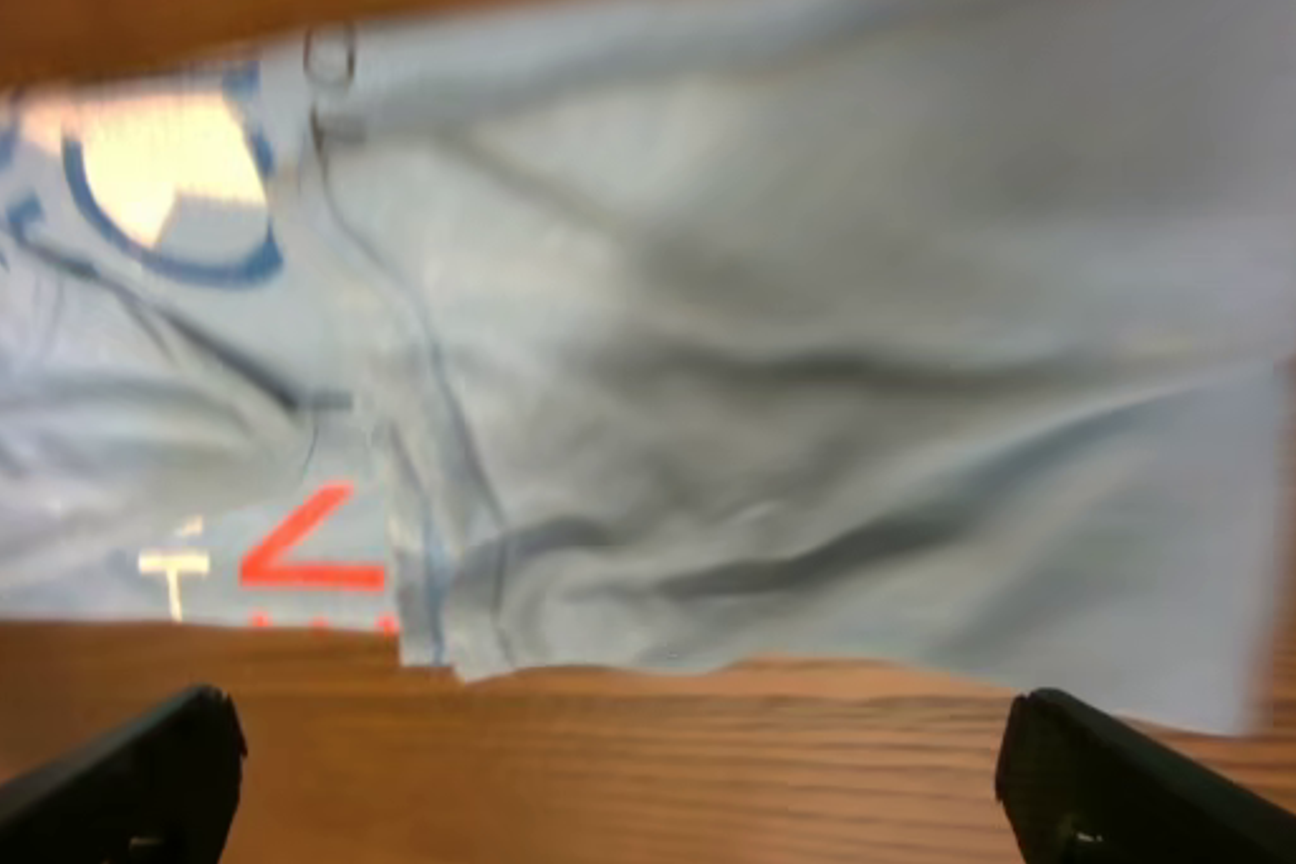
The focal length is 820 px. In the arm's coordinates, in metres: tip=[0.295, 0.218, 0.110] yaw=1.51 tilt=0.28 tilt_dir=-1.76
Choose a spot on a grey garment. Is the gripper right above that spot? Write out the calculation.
Grey garment: at (837, 387)
Where the gripper would land: (759, 392)
Gap right in the image ~ 0.019 m
Gap up in the image ~ 0.003 m
Image right, in the arm's axes = (cos(yaw), sin(yaw)) = (cos(1.51), sin(1.51)) = (0.061, 0.998)
Image up, in the arm's axes = (-sin(yaw), cos(yaw)) = (-0.998, 0.061)
Move = gap right * image right + gap up * image up = 0.019 * (0.061, 0.998) + 0.003 * (-0.998, 0.061) = (-0.002, 0.019) m
Goal = tip + move = (0.295, 0.218) + (-0.002, 0.019) = (0.293, 0.237) m
Distance to move = sqrt((-0.002)**2 + 0.019**2) = 0.019 m
Lined up (within 0.02 m)? 0.019 < 0.02, so yes
